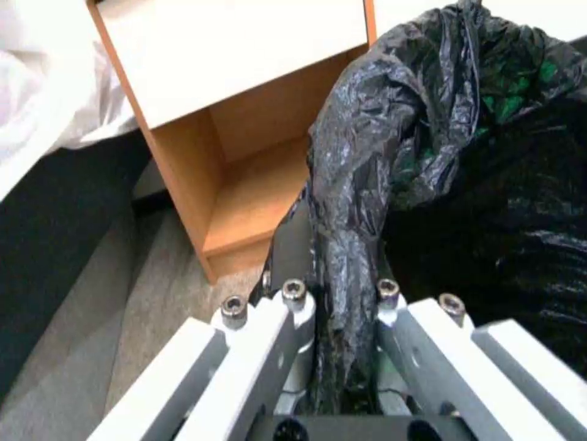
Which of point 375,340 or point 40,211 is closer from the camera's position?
point 375,340

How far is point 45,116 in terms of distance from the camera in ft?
1.07

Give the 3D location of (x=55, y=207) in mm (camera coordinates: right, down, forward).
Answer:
(-322, -14, 405)

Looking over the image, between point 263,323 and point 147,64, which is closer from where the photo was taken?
point 263,323

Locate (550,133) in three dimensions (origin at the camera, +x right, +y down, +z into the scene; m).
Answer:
(0.146, -0.037, 0.167)

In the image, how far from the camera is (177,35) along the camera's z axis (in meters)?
0.43

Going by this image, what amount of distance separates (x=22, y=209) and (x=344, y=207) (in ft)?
1.38

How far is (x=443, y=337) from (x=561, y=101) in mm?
149

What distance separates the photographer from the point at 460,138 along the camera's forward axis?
0.467ft

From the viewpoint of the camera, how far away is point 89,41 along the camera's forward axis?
1.597 ft

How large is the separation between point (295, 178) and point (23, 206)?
0.47m

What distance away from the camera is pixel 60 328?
44.1cm

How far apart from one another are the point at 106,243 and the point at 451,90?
0.71 m

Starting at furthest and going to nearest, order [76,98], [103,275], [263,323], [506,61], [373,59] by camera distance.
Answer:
1. [103,275]
2. [76,98]
3. [506,61]
4. [373,59]
5. [263,323]

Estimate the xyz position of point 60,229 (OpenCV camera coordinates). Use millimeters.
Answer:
(-321, 9, 412)

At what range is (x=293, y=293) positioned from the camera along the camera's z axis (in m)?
0.10

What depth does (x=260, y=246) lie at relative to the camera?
24.15 inches

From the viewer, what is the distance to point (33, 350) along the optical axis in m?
0.38

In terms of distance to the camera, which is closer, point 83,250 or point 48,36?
point 48,36

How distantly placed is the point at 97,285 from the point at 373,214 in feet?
2.07

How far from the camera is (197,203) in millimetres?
624

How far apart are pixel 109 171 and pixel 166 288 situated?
241mm

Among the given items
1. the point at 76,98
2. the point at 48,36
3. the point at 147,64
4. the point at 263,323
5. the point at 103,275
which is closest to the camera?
the point at 263,323
